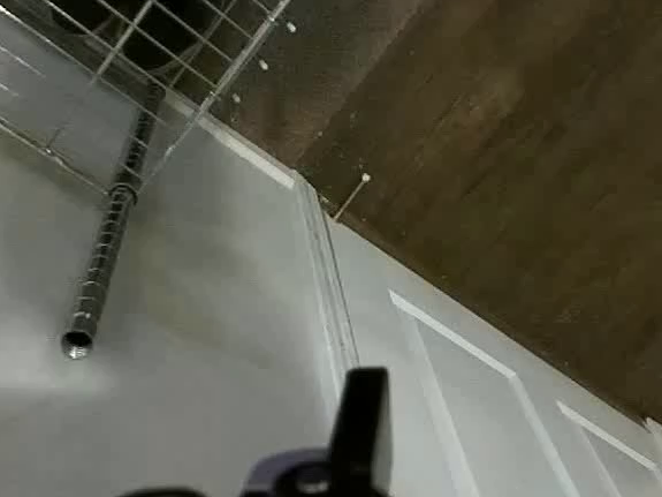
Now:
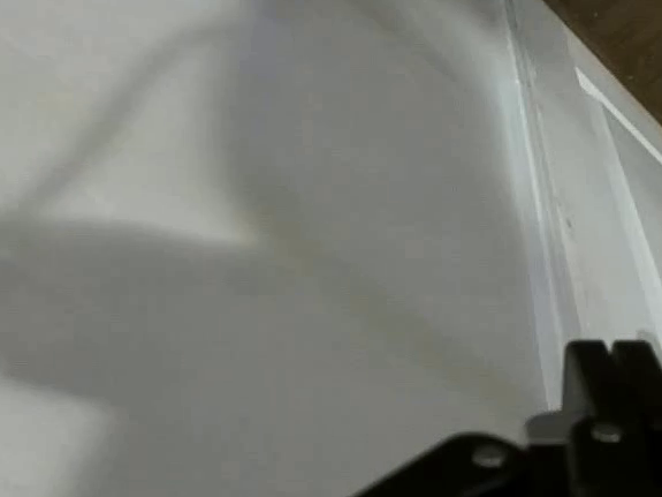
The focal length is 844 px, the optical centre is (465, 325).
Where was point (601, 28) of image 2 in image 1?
[410, 241]
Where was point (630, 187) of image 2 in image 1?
[446, 396]
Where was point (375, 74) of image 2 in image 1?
[204, 396]
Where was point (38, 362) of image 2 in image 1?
out of view
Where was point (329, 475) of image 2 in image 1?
out of view
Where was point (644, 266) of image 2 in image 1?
[460, 477]
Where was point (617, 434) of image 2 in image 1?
on the gripper
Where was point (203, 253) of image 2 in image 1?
out of view
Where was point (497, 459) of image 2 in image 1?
on the gripper
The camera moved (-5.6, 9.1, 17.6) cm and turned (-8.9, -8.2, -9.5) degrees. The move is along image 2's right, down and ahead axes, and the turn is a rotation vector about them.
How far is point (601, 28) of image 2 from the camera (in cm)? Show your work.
Same point in image 1: (410, 241)
Lens distortion: small
With the camera's turn undone = (410, 241) rotated by (8.9, 8.2, 9.5) degrees = (557, 107)
Parallax in y = 107 - 28 = 79 px
Pixels from centre = 107 - 325 = -218 px
Depth = (focal length * move down - pixels from centre * move ahead) / parallax = (844 * 9.1 - (-218) * 17.6) / 79 = (7680.4 - (-3836.8)) / 79 = 11517.2 / 79 = 145.8 cm
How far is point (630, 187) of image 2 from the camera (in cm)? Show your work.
Same point in image 1: (446, 396)
Lens distortion: small
With the camera's turn undone = (446, 396) rotated by (8.9, 8.2, 9.5) degrees = (566, 271)
Parallax in y = 271 - 187 = 84 px
Pixels from centre = 271 - 325 = -54 px
Depth = (focal length * move down - pixels from centre * move ahead) / parallax = (844 * 9.1 - (-54) * 17.6) / 84 = (7680.4 - (-950.4)) / 84 = 8630.8 / 84 = 102.7 cm
